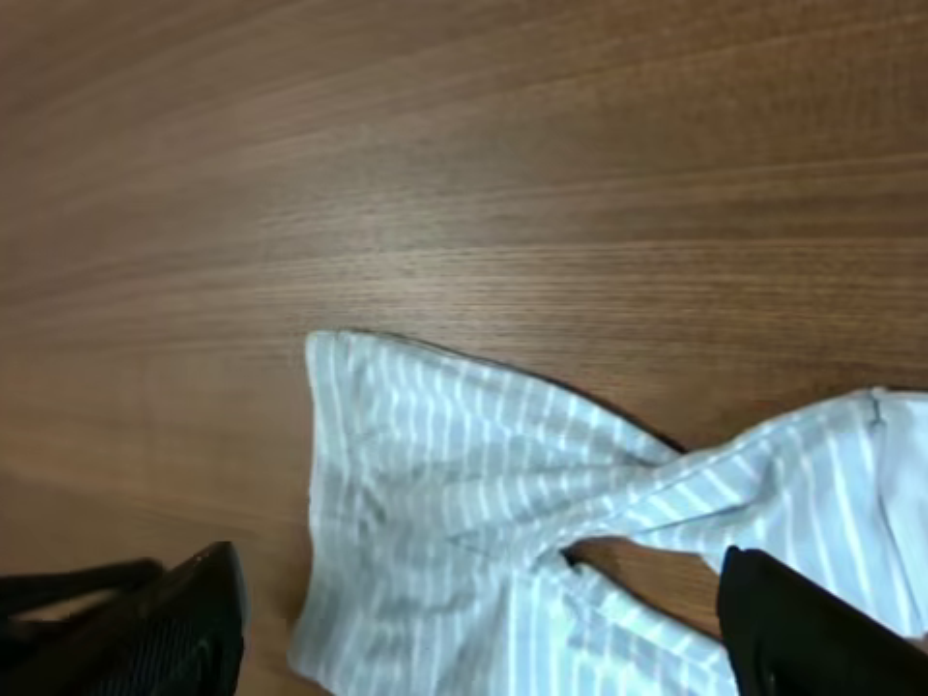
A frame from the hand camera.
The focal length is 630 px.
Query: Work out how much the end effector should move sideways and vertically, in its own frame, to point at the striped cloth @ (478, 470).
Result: left: 0.9cm, down: 9.6cm
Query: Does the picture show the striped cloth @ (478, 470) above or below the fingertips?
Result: above
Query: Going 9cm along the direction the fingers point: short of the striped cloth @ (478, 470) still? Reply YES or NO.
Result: YES
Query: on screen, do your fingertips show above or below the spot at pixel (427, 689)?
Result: above
